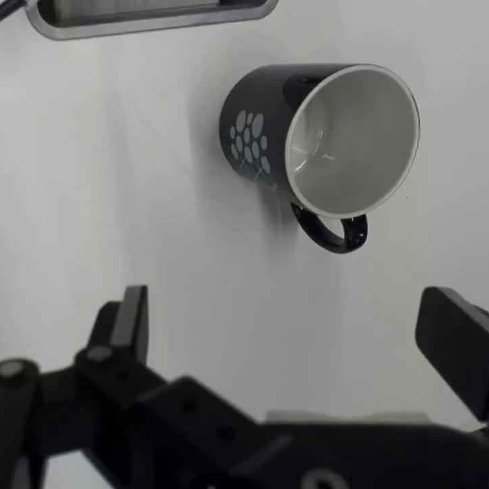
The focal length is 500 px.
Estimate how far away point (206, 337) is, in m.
0.40
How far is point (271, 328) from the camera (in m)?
0.42
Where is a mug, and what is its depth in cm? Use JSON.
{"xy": [320, 126], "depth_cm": 36.8}
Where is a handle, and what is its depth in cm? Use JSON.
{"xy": [338, 245], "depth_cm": 31.9}
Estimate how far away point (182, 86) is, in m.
0.34
